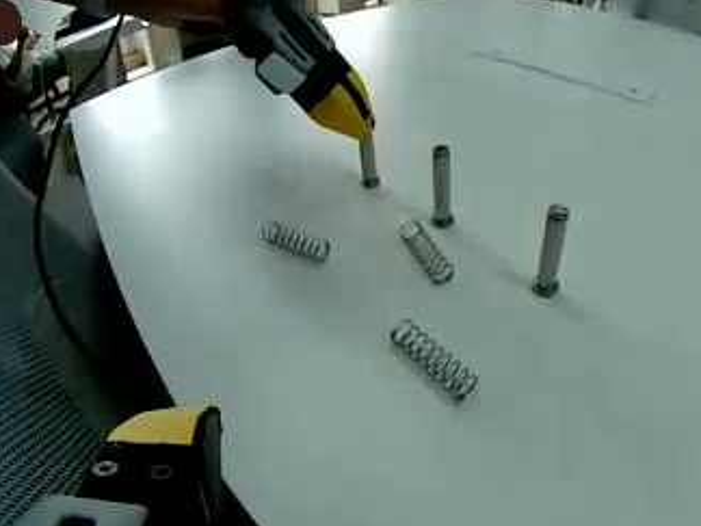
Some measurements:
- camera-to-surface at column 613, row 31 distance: 741 millimetres.
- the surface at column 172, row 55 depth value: 3048 millimetres.
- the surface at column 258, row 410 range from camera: 227 millimetres.
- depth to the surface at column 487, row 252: 293 millimetres.
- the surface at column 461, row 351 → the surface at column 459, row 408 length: 35 millimetres.
